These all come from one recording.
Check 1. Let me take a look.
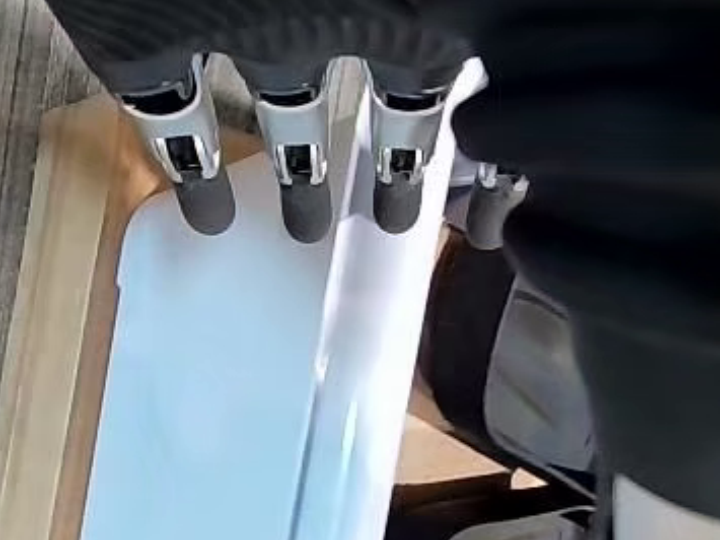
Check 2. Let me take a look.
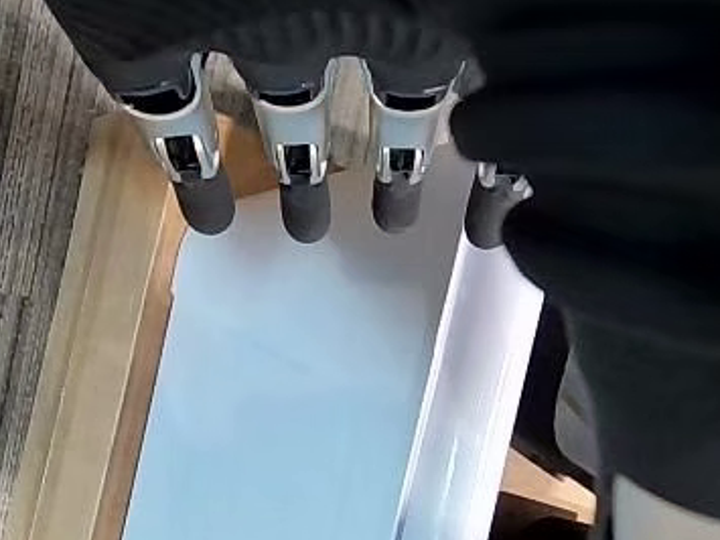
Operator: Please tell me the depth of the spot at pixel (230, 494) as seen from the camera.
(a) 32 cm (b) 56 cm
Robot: a
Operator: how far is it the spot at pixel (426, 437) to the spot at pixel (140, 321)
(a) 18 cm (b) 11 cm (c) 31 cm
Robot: c
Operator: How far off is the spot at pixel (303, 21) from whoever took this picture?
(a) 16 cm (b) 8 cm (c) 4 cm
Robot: b
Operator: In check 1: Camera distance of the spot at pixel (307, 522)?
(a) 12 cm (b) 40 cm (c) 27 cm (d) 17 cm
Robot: d
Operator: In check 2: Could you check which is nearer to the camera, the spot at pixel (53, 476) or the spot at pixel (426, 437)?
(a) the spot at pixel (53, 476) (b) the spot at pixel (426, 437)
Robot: b
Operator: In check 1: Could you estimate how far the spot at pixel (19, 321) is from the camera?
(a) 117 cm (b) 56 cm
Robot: b
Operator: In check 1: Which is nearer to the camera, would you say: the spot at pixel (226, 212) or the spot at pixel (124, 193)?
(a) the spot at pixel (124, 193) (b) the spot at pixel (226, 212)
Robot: b
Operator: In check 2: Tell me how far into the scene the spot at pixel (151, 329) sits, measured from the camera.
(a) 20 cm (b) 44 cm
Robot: b
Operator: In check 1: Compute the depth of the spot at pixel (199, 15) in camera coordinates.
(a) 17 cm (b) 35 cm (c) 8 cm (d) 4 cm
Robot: c
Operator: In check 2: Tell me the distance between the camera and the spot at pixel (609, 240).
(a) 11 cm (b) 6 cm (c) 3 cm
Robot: b
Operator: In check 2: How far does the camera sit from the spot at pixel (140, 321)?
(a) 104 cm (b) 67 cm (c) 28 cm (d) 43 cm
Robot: d
